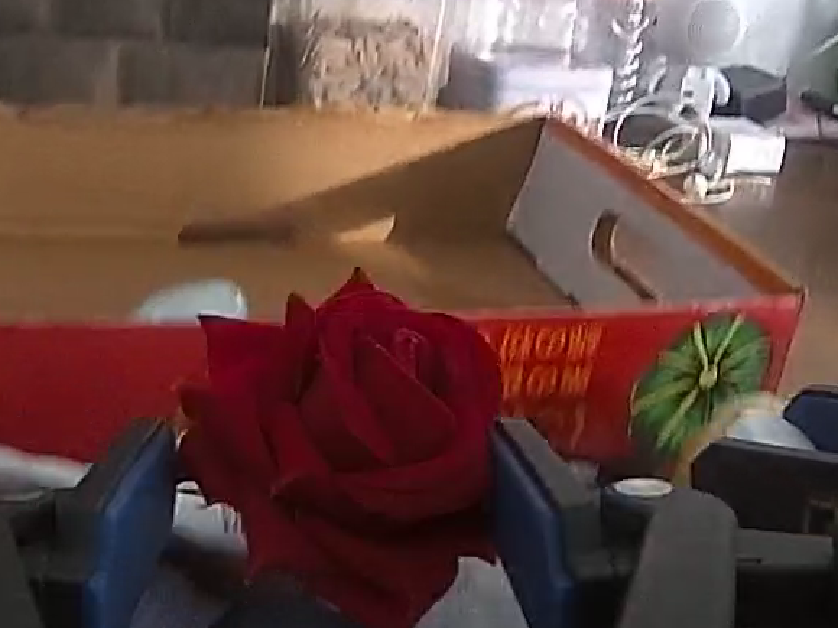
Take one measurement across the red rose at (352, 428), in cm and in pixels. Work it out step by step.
Physical span ≈ 4.1 cm
Endpoints: (277, 573), (414, 309)
Span in the image = √((414 − 277)² + (573 − 309)²) = 297 px
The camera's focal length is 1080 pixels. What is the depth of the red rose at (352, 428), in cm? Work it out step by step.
Depth = focal length × physical span / span in the image = 1080 × 4.1 / 297 = 14.9 cm
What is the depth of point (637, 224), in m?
0.471
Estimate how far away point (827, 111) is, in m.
0.902
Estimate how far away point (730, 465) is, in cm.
19.8
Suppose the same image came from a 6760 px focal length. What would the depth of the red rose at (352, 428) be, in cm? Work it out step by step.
Depth = focal length × physical span / span in the image = 6760 × 4.1 / 297 = 93.3 cm
